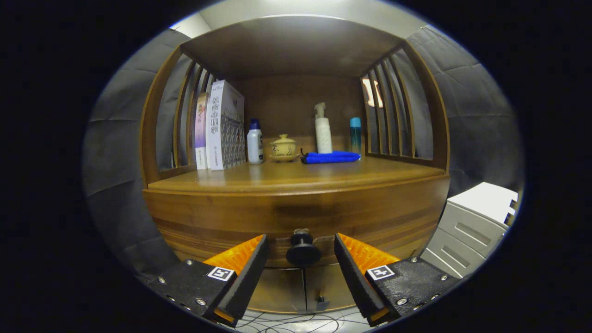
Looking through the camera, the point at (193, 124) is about 30.0 cm away.
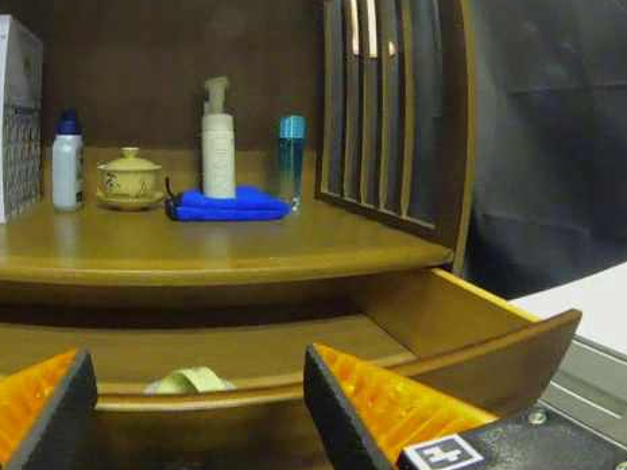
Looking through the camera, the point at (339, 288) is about 54.0 cm away.
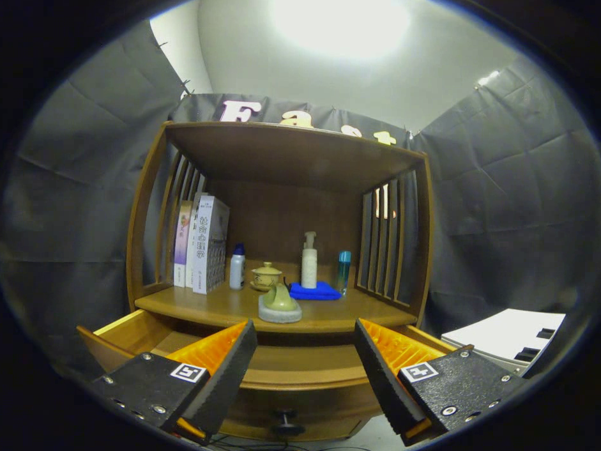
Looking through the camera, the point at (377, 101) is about 140.4 cm away.
